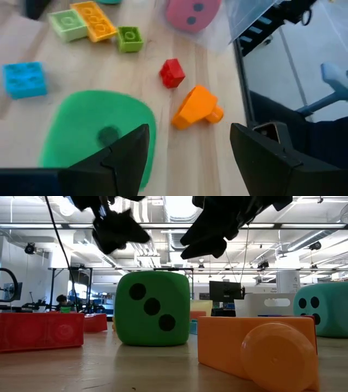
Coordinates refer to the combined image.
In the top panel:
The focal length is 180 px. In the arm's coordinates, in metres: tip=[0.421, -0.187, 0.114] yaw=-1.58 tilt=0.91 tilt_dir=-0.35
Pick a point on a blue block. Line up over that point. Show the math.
Blue block: at (24, 79)
Where the gripper would land: (143, 160)
Offset right in the image ≈ -0.136 m
Offset up in the image ≈ 0.068 m
Image right, in the arm's axes = (cos(yaw), sin(yaw)) = (cos(-1.58), sin(-1.58)) = (-0.009, -1.000)
Image up, in the arm's axes = (-sin(yaw), cos(yaw)) = (1.000, -0.009)
Move = offset right · image right + offset up · image up = -0.136 · (-0.009, -1.000) + 0.068 · (1.000, -0.009) = (0.069, 0.135) m
Target = tip + move = (0.421, -0.187) + (0.069, 0.135) = (0.490, -0.052) m
Length of the move = √(0.069² + 0.135²) = 0.152 m
Lined up already (within 0.02 m)? 0.152 ≥ 0.02, so no
